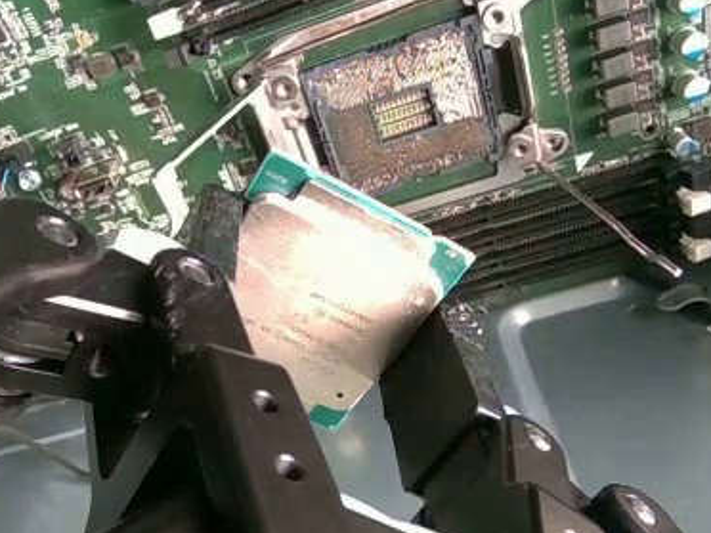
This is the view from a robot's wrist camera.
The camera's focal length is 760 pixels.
How far away does the thin metal locking lever at (604,214) sit from the point where this was shot (millimeters)? Answer in JSON.

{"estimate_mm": 249}

Which sits closer to the camera, pixel (325,69) or the cpu at (329,302), in this frame? Answer in JSON.

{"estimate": "cpu at (329,302)"}

distance from camera to pixel (35,532) (millimeters)? Answer in JSON.

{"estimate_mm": 279}

Please report the distance between the lens and pixel (293,197). Report lengths in millimeters. Answer in JSON.

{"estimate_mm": 140}

hey which is further back, pixel (312,310) or pixel (666,205)
Answer in JSON.

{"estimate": "pixel (666,205)"}

How much distance separates the camera from pixel (104,140) (millimeters)? Answer in JSON.

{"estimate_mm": 263}

how far away is the cpu at (329,302) from the thin metal locking lever at (604,214)
Report lengths in millimeters. Answer in JSON.

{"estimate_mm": 134}

